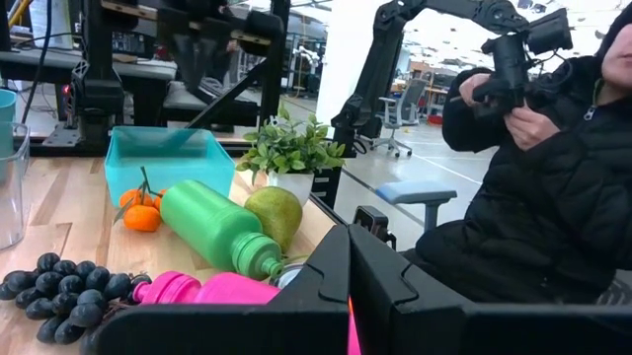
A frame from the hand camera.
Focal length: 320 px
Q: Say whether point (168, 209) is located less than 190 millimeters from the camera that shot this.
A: nope
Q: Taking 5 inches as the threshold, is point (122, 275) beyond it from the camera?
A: yep
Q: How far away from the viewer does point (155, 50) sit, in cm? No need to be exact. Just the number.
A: 113
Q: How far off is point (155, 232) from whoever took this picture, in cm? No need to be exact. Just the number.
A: 42
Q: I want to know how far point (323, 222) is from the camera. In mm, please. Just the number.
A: 520
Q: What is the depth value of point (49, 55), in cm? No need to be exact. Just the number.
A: 88
